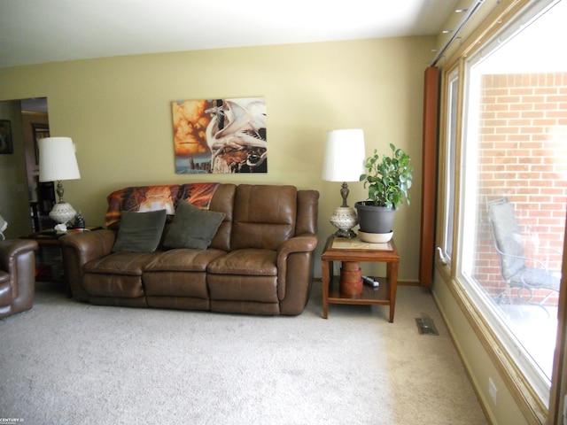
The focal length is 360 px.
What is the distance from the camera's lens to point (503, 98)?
2.03 metres

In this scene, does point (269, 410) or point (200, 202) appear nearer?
point (269, 410)

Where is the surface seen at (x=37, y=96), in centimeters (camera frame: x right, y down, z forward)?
(-283, -134, 414)

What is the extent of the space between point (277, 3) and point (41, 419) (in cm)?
289

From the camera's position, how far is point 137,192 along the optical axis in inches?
143

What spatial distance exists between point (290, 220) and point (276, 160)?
2.34 feet

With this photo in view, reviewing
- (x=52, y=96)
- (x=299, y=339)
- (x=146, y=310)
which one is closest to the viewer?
(x=299, y=339)

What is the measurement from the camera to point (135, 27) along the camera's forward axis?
3059 mm

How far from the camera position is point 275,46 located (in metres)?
3.54

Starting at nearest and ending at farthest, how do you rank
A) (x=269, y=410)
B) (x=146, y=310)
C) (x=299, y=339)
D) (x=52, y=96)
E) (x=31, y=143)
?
(x=269, y=410) < (x=299, y=339) < (x=146, y=310) < (x=52, y=96) < (x=31, y=143)

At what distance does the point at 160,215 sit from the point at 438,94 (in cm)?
272

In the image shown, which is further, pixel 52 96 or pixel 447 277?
pixel 52 96

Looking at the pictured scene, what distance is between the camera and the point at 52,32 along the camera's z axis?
3.14m

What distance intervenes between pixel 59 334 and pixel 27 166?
3961 millimetres

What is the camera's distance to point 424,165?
3.19m

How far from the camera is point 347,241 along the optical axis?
2986 mm

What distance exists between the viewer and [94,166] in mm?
4113

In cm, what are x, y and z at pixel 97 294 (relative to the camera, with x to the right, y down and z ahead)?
(-159, 70, 307)

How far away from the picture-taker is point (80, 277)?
10.2 ft

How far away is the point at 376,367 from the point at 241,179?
2296 millimetres

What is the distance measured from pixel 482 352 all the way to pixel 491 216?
759 mm

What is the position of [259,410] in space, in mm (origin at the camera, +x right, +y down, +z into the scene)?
(-122, 992, 1808)
